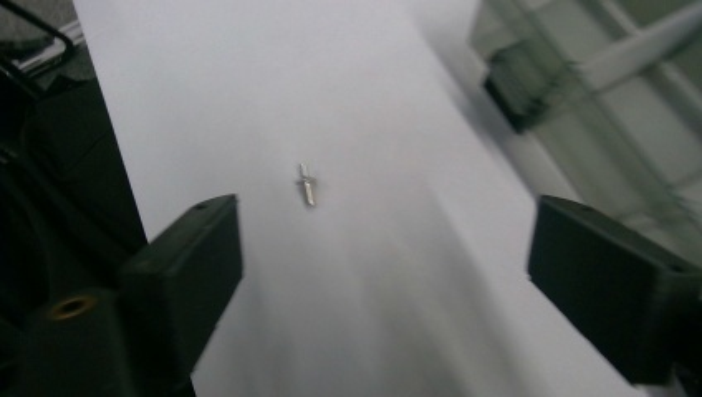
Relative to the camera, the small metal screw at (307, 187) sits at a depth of 0.150 meters.
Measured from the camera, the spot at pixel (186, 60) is 0.174 meters away.
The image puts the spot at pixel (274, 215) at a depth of 0.151 meters.
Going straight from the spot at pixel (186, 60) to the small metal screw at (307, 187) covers 0.091 meters.
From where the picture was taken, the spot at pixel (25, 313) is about 0.166 meters away.
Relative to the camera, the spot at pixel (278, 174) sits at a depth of 0.155 meters.
